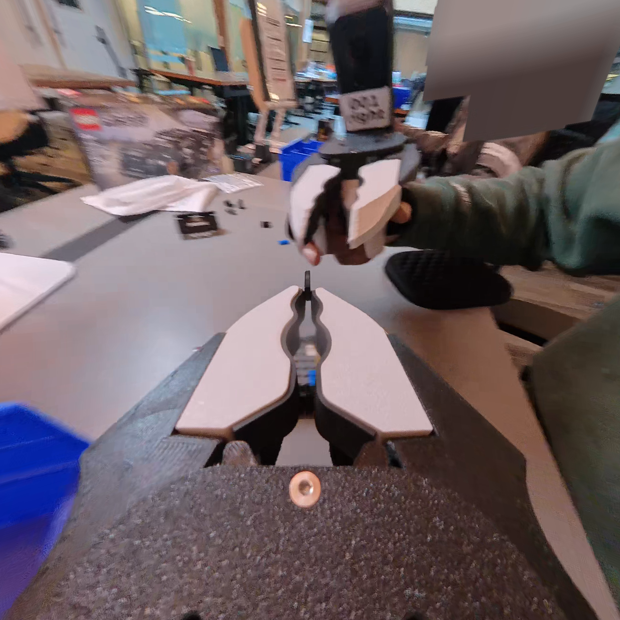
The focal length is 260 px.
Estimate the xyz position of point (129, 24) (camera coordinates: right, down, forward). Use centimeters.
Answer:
(-288.8, -458.7, 417.3)

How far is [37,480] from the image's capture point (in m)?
0.143

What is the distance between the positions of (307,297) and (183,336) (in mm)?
199

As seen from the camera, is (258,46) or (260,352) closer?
(260,352)

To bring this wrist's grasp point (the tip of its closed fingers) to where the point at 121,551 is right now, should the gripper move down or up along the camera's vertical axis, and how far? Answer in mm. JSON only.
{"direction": "down", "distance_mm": 48}

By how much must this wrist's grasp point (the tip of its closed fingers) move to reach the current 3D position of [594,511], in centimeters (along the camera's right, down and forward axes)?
(20.0, 15.0, 3.9)

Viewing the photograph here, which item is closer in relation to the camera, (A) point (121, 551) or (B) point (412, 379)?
(A) point (121, 551)

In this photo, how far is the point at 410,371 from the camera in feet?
0.262

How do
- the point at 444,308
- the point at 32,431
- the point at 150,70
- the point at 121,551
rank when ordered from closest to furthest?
the point at 121,551
the point at 32,431
the point at 444,308
the point at 150,70

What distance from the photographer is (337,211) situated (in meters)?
0.229

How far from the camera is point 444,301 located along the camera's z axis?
35.0 cm

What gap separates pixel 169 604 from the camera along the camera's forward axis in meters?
0.037

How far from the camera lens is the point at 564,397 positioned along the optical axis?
0.230 metres

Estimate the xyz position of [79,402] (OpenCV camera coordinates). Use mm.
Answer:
(-191, 77, 216)

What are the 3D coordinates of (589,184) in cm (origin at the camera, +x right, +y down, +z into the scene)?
(27.9, -12.6, 26.0)

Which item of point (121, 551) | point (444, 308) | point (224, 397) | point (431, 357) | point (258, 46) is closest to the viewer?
point (121, 551)

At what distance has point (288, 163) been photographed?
0.712 meters

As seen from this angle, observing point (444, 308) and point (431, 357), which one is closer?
point (431, 357)

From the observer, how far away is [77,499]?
0.165 feet

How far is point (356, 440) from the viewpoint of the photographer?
67 mm

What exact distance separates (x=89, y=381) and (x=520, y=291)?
7.198 ft

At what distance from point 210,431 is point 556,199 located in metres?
0.398

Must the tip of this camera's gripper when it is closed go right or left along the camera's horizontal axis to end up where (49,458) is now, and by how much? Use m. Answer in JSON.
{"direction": "left", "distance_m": 0.137}

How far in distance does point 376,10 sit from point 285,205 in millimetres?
411

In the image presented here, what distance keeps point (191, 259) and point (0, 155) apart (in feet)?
7.070

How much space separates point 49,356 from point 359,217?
304 millimetres

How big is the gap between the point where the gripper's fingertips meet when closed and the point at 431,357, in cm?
21.2
